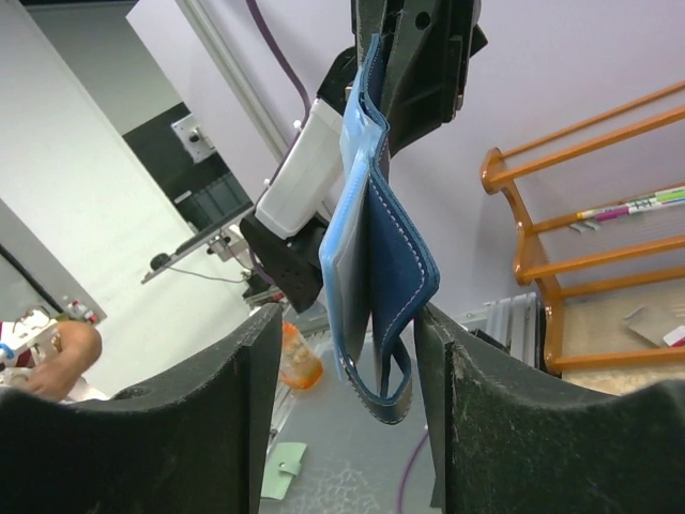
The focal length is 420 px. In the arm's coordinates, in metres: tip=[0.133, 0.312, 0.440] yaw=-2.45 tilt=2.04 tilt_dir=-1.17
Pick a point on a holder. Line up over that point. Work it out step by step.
Holder: at (391, 257)
Going straight down, the gripper lands at: (353, 318)
Gap right in the image: about 0.023 m
Gap up in the image: about -0.007 m (measured in the arm's xy plane; from this camera angle, the point appears above the landing spot)
Image right, in the arm's axes = (cos(yaw), sin(yaw)) = (cos(-2.45), sin(-2.45)) = (-0.770, -0.638)
Image up, in the arm's axes = (-sin(yaw), cos(yaw)) = (0.638, -0.770)
Move = gap right * image right + gap up * image up = 0.023 * (-0.770, -0.638) + (-0.007) * (0.638, -0.770) = (-0.022, -0.009) m
Target = tip + move = (0.133, 0.312) + (-0.022, -0.009) = (0.111, 0.303) m
Length of the move = sqrt((-0.022)^2 + (-0.009)^2) = 0.024 m
Lined up to begin with (within 0.02 m)? 0.024 >= 0.02, so no
